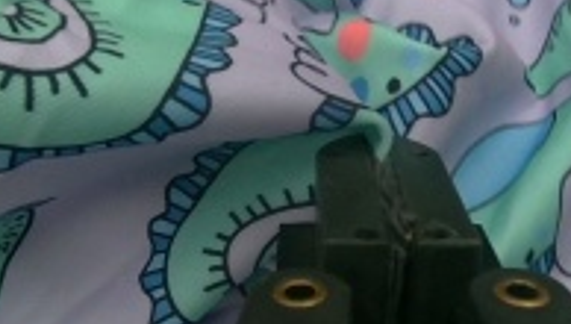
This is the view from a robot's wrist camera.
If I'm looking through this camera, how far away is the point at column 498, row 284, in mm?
The camera is 72mm from the point at column 498, row 284.
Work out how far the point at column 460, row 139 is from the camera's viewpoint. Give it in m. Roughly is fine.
The camera is 0.14m from the point at column 460, row 139.
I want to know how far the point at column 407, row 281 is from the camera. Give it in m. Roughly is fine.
Roughly 0.08m.
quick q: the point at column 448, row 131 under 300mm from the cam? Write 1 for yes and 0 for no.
1
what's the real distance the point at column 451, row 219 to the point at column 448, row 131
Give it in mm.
57mm or so.
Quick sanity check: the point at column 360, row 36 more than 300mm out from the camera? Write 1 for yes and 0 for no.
0
